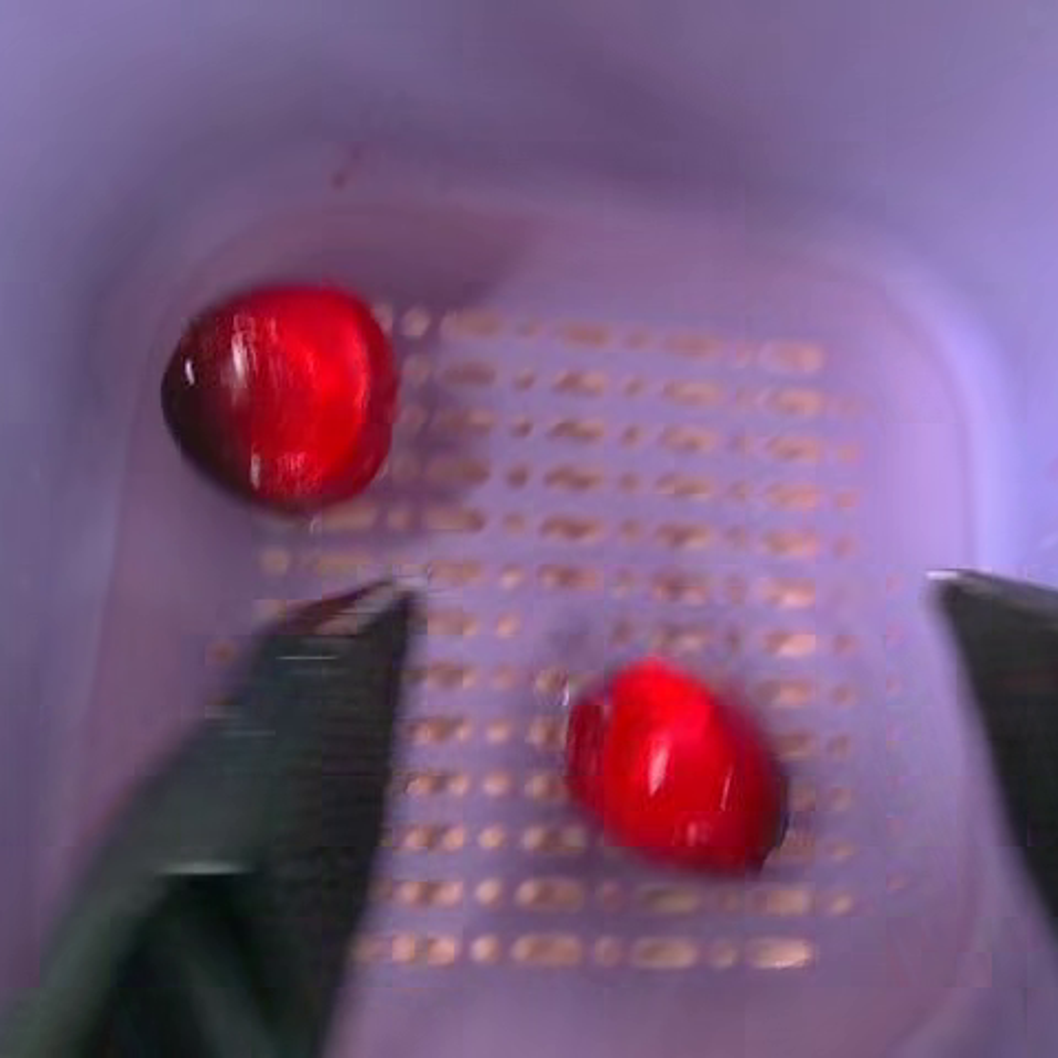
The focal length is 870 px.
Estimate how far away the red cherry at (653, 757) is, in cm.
11.8
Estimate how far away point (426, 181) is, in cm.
13.1
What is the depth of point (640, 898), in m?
0.120
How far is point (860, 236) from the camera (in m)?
0.140
